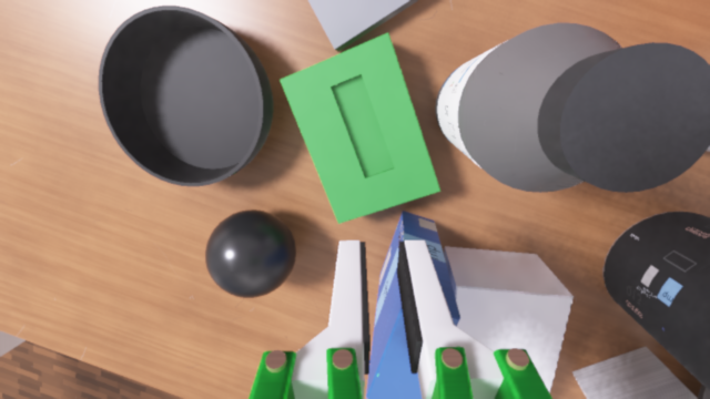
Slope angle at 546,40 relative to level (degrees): 65
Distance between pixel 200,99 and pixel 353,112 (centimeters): 10.8
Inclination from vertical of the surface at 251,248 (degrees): 53
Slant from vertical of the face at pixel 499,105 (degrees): 25
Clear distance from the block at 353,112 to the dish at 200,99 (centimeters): 1.2
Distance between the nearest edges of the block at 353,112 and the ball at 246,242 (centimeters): 3.4
